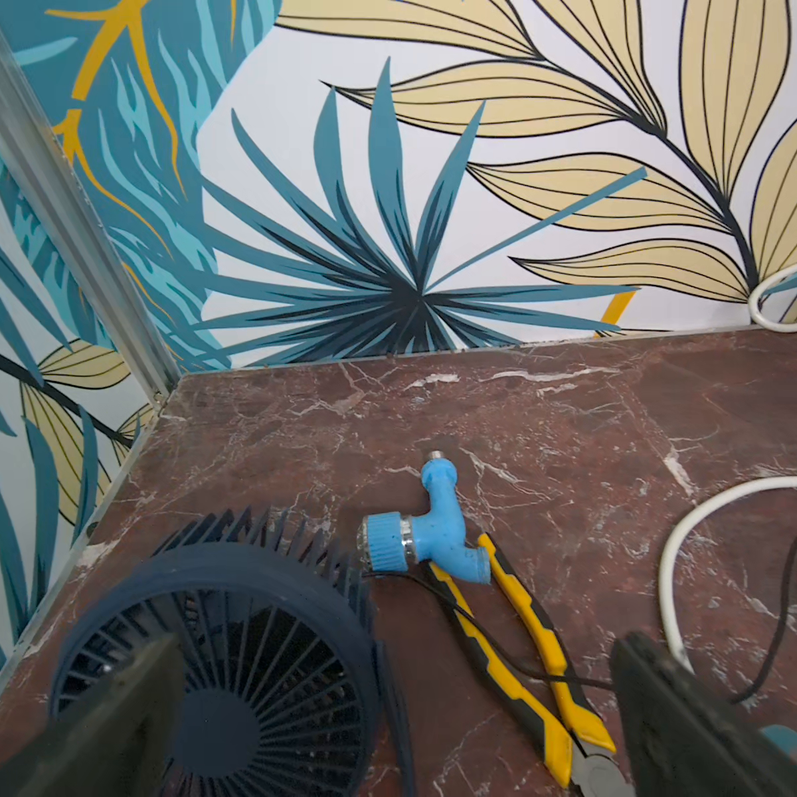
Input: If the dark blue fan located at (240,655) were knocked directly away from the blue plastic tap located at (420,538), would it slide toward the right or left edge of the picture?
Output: Left.
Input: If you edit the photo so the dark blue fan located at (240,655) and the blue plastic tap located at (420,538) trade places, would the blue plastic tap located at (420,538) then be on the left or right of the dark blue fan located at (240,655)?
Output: Left.
